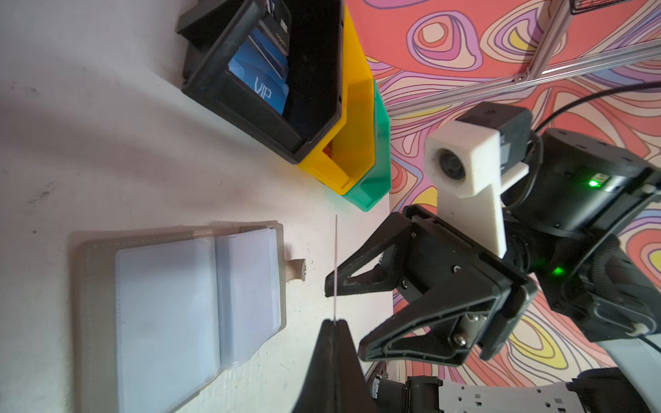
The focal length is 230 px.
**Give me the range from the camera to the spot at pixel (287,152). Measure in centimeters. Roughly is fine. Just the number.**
22

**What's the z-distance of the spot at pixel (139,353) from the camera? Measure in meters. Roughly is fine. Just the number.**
0.13

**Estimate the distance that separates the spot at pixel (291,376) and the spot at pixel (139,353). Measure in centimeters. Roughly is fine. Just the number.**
17

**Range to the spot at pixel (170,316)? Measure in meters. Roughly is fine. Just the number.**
0.15

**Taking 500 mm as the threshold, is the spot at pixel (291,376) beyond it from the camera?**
nope

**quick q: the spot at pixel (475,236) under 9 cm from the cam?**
nope

